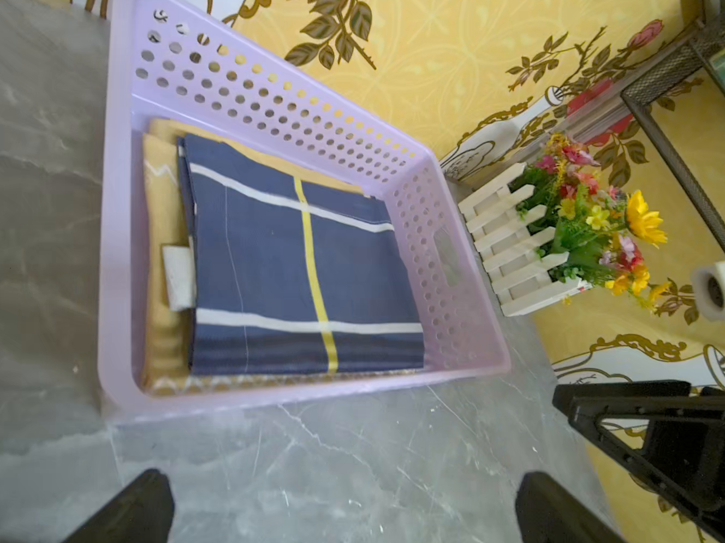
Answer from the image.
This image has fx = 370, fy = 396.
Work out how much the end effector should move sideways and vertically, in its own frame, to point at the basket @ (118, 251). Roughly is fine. 9 centimetres to the left; 3 centimetres up
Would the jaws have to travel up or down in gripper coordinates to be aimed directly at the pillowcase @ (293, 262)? down
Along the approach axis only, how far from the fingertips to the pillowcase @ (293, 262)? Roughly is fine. ~20 centimetres
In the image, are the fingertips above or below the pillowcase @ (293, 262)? below
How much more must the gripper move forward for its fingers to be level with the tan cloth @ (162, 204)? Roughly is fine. ~17 centimetres
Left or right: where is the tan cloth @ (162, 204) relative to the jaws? left
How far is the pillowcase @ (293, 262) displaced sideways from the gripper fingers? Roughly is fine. 4 centimetres to the left
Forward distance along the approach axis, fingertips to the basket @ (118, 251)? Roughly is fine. ~8 centimetres
